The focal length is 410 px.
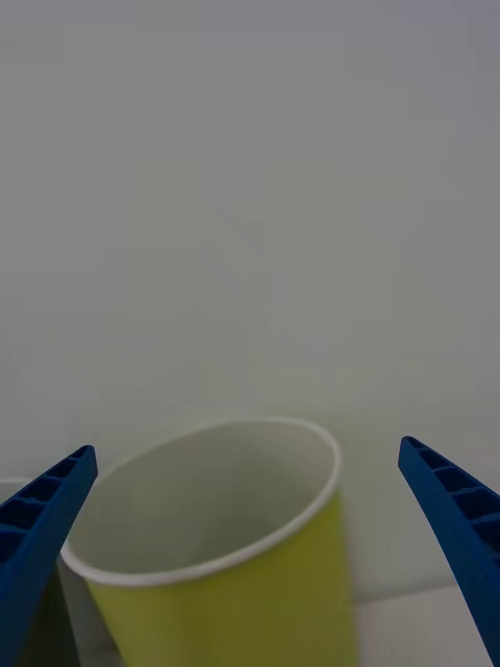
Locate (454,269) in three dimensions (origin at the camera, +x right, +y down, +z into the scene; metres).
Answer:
(0.187, -0.059, 0.368)

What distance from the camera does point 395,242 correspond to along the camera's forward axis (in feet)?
1.19

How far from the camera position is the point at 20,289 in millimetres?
372

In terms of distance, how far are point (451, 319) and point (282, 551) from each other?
265 millimetres

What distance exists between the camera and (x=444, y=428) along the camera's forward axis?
39.7cm

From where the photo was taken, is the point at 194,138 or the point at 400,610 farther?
the point at 400,610

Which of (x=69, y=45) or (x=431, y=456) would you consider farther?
(x=69, y=45)

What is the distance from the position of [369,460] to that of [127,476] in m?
0.23

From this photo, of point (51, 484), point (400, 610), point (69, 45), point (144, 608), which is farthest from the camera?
point (400, 610)

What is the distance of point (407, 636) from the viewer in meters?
0.38

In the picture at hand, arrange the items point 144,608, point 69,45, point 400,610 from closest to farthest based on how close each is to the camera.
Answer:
point 144,608, point 69,45, point 400,610

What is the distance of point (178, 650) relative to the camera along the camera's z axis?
0.737 feet

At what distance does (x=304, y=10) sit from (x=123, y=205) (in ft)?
0.72

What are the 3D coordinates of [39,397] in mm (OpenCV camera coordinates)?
(-199, 60, 385)

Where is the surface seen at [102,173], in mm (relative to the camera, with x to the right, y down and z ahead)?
(-127, -140, 354)

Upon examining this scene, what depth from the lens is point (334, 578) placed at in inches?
10.20

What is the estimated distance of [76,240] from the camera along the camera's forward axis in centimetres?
36.6

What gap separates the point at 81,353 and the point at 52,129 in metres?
0.20

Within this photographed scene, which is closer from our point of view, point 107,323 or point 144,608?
point 144,608

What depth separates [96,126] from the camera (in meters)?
0.35

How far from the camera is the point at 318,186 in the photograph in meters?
0.36

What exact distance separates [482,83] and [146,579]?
44.4 cm

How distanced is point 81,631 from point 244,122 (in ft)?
1.79
